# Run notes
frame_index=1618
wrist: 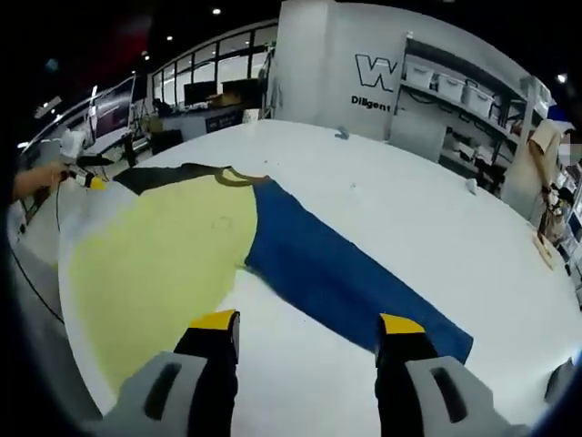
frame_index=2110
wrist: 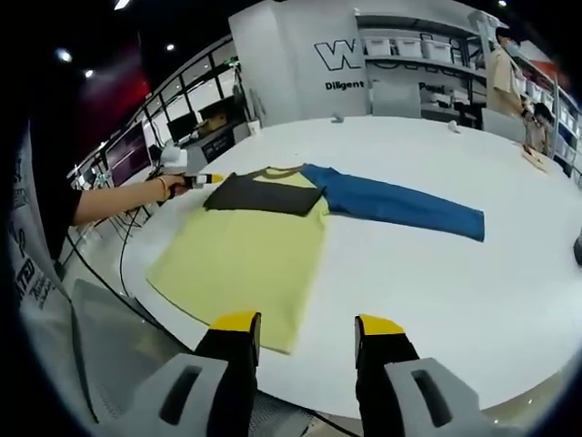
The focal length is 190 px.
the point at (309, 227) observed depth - 0.330 meters
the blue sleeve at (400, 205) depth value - 0.320 meters
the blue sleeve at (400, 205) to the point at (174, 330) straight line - 0.443 meters
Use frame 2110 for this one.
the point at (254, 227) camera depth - 0.363 meters
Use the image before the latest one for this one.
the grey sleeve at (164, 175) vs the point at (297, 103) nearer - the grey sleeve at (164, 175)
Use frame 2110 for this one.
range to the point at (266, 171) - 0.539 meters
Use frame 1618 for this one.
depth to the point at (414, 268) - 0.244 meters
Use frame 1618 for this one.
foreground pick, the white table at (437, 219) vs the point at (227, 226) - the point at (227, 226)
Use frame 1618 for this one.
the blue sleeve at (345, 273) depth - 0.227 meters
